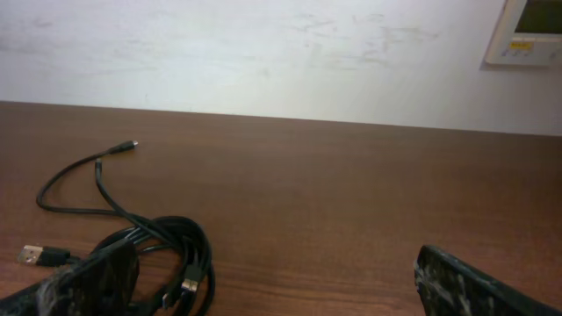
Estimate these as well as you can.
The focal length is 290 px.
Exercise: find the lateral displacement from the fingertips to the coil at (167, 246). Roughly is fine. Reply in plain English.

The lateral move that lines the hand up with the coil at (167, 246) is 121 millimeters left.

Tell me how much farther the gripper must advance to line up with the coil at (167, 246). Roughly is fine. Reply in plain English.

Depth-wise, along the approach, the coil at (167, 246) lies in front of the fingers by 167 millimeters.

